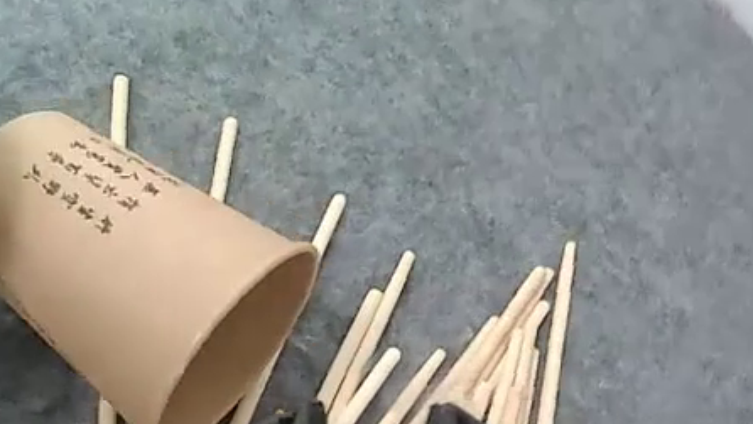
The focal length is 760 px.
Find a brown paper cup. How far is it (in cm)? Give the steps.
Position in the image: (157, 288)
Endpoints: (68, 361), (166, 174)
Apparent span = √((166 - 68)² + (361 - 174)²) = 211 px
Actual span ≈ 5.6 cm
Depth = focal length × actual span / apparent span = 760 × 5.6 / 211 = 20.2 cm
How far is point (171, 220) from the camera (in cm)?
19.6
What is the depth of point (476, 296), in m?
0.299
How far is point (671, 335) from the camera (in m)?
0.317
